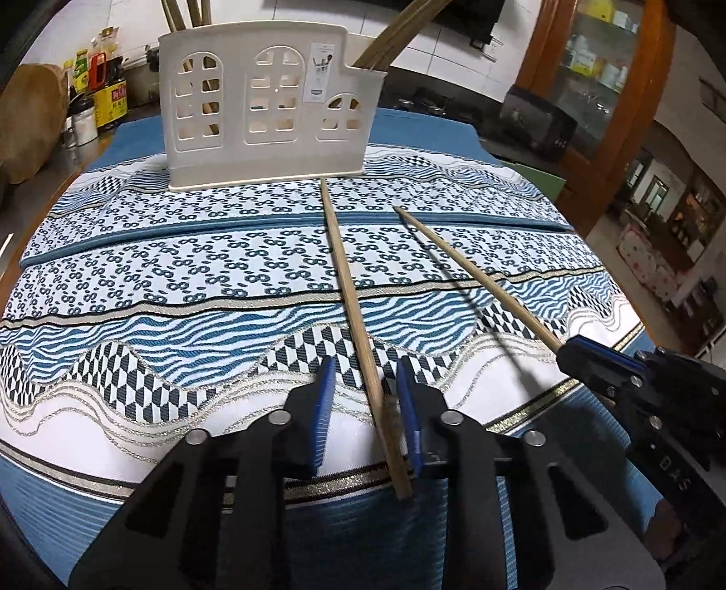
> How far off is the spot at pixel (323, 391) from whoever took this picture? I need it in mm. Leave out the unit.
96
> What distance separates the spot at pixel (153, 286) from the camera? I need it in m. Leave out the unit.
0.132
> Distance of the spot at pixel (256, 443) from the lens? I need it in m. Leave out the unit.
0.064
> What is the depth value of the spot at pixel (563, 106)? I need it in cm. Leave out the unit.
84.9
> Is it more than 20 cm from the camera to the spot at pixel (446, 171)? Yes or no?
yes
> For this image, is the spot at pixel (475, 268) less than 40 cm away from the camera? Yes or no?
yes
